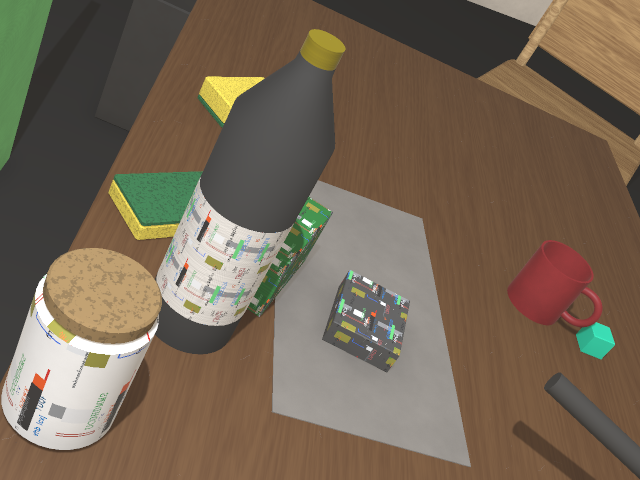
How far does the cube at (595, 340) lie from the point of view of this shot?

40.7 inches.

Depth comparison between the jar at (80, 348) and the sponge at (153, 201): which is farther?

The sponge.

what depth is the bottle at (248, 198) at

25.8 inches.

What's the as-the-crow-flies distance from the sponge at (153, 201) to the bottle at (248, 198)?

9.2 inches.

